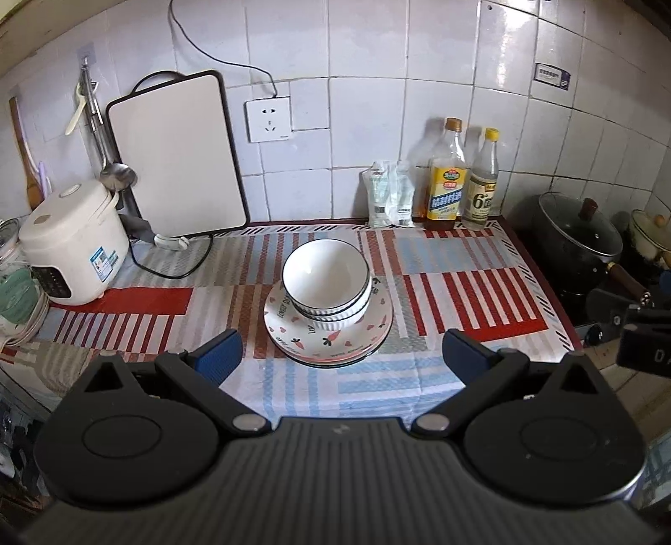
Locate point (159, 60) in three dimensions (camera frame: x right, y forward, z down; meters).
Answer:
(-0.325, 0.412, -0.365)

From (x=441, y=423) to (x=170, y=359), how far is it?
79mm

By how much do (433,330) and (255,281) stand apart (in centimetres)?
34.6

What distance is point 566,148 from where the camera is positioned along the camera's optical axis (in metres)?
0.62

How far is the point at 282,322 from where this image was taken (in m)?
0.47

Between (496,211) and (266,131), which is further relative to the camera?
(496,211)

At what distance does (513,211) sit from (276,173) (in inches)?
23.92

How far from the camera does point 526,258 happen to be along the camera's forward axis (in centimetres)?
63.3

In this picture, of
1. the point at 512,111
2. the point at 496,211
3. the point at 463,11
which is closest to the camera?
the point at 463,11

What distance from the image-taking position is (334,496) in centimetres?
4.2

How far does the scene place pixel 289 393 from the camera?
1.405 ft

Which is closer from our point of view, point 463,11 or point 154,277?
point 463,11

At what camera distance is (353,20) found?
0.42 m

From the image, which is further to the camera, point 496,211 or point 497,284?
point 496,211

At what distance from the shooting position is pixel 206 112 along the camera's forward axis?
18.87 inches

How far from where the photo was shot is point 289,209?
674 mm

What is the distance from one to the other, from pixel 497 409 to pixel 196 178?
62.5cm

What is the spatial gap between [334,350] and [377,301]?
11.3 centimetres

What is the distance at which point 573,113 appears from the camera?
1.833ft

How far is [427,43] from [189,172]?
51.9cm

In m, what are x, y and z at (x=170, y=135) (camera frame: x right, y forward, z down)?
(-0.310, 0.485, -0.232)

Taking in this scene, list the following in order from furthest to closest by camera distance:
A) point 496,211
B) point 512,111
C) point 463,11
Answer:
1. point 496,211
2. point 512,111
3. point 463,11

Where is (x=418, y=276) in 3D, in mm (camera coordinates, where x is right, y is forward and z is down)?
(157, 609, 29)
